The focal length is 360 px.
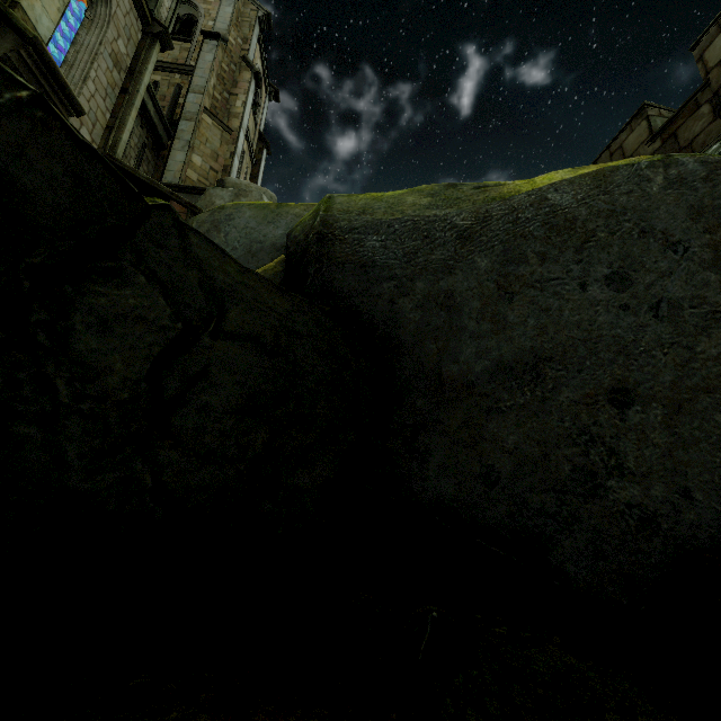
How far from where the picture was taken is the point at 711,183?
3.06 m

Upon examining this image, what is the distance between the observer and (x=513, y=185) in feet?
12.5

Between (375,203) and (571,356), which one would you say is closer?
(571,356)

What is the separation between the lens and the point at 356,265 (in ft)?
12.0

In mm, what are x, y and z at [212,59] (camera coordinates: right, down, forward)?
(-6909, -14054, 16812)

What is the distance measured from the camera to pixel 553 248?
10.9 feet

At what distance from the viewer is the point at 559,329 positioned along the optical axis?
315 centimetres

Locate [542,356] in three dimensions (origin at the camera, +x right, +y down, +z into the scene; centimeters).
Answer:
(159, -3, 314)

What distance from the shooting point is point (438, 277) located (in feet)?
11.6

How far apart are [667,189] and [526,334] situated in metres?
1.73

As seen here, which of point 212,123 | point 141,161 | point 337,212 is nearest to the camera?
point 337,212

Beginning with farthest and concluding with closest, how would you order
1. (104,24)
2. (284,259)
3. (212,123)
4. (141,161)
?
(212,123)
(141,161)
(104,24)
(284,259)

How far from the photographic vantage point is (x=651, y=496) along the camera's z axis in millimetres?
2578

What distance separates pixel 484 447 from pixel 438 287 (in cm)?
155

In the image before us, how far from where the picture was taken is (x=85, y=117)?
10.5m

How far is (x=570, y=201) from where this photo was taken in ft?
11.1

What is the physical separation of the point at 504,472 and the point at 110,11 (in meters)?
16.9

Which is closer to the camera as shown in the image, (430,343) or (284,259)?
(430,343)

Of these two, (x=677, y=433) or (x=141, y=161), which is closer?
(x=677, y=433)

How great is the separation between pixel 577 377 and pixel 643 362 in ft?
1.59

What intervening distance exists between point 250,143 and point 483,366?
892 inches

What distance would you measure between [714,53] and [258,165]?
2142 cm

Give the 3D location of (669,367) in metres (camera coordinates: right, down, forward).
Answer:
(2.40, 0.06, 2.80)
